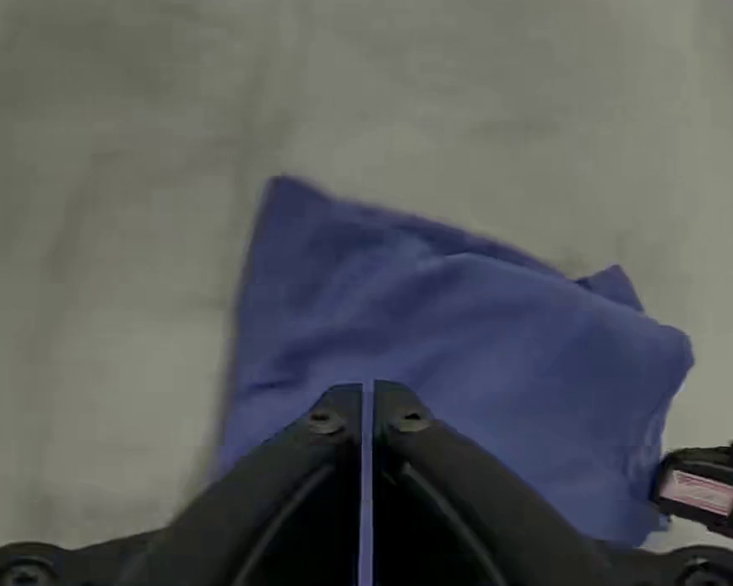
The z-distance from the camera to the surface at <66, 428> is 14cm.
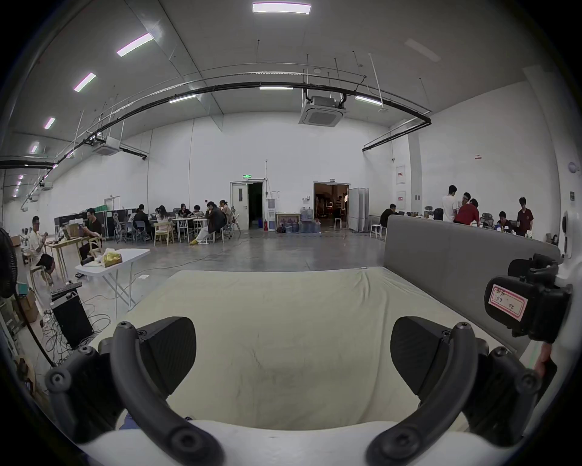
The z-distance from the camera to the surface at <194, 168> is 592cm.
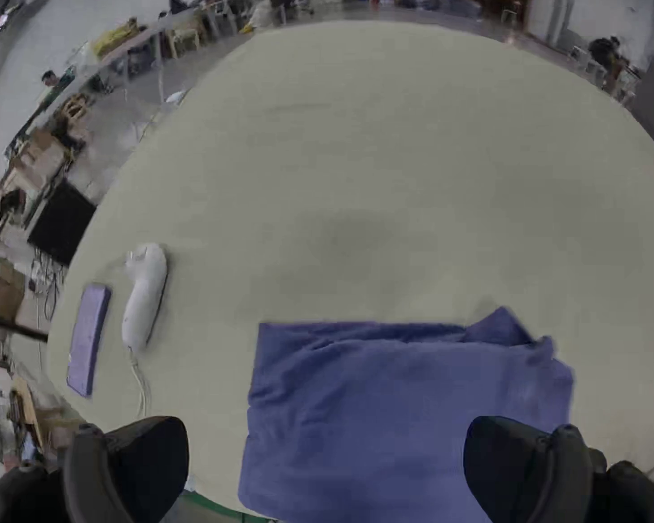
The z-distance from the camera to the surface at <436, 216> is 33cm.
